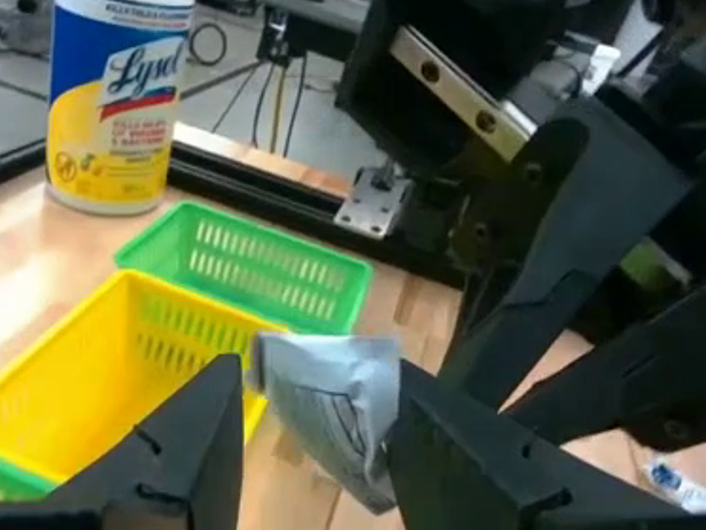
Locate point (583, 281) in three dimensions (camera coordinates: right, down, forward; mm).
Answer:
(44, 3, 127)

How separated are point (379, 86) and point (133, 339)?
0.818 feet

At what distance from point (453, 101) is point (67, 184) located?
1.394 ft

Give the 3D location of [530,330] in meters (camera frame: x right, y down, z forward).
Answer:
(0.033, 0.013, 0.123)

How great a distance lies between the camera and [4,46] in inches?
141.88

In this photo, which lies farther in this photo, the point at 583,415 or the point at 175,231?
the point at 175,231

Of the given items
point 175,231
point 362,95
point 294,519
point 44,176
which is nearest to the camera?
point 362,95

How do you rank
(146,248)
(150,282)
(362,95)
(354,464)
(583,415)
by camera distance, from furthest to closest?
(146,248)
(150,282)
(362,95)
(583,415)
(354,464)

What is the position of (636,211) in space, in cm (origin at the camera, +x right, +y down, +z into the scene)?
(5.4, -1.0, 12.8)

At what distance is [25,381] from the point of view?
0.876 feet

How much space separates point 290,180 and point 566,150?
0.534 meters

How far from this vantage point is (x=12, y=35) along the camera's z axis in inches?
137.80

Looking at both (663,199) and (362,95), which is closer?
(663,199)

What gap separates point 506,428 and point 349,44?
93.0 centimetres

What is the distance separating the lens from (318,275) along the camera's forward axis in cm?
45.7

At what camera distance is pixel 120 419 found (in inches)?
12.83

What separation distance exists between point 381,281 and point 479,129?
0.399 m

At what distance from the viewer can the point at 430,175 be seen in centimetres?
18.5

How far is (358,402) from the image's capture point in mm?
98

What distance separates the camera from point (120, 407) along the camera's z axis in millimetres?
332

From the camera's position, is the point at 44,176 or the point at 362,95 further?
the point at 44,176

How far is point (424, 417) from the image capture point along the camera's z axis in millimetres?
86

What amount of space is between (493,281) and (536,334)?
0.037 meters
